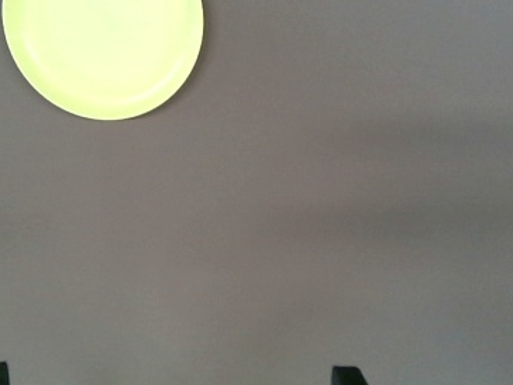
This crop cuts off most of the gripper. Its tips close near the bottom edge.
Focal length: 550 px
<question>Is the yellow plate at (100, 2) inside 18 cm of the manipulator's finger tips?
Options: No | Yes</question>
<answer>No</answer>
